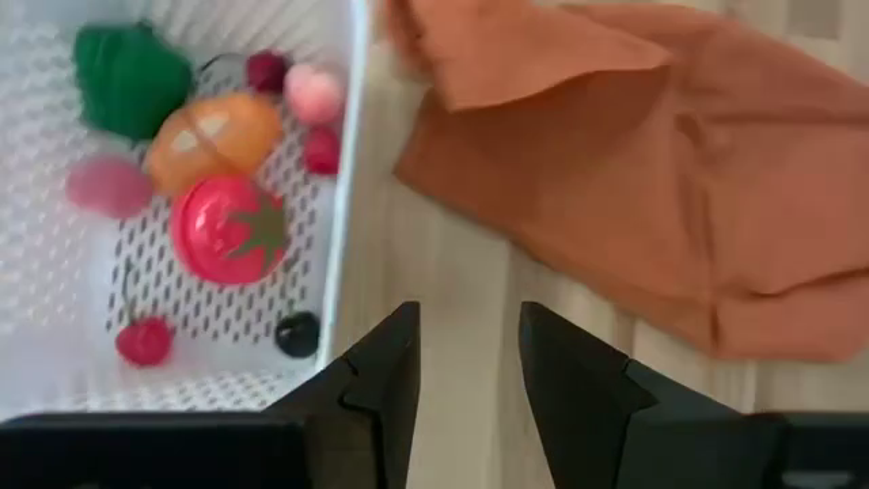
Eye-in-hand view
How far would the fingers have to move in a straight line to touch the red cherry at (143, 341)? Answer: That's about 20.0 centimeters.
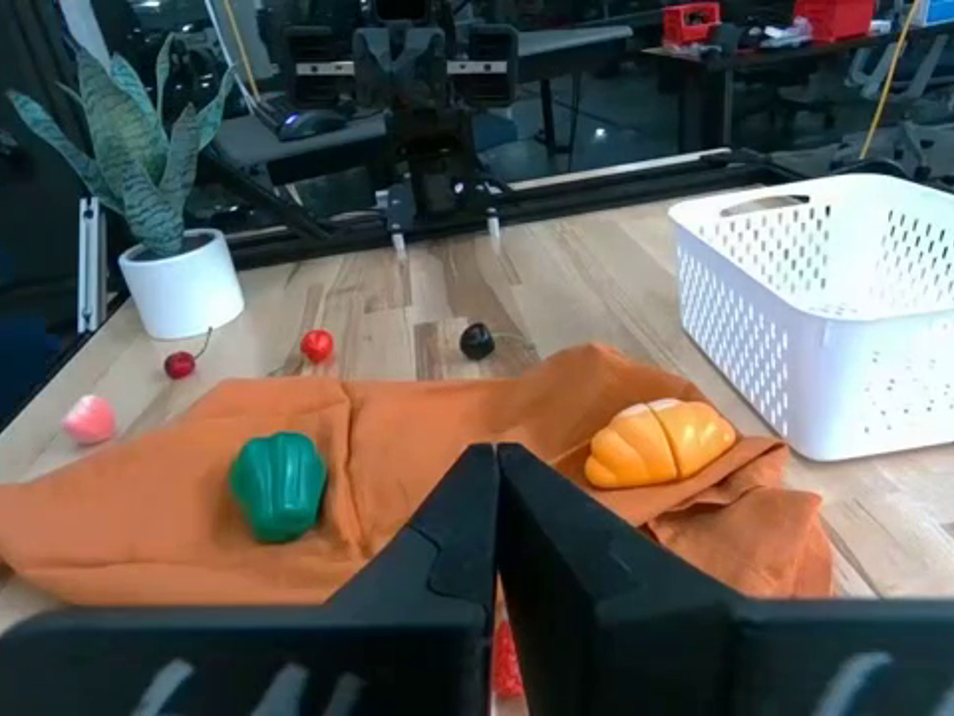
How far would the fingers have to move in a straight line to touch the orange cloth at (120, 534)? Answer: That's about 27.6 centimeters.
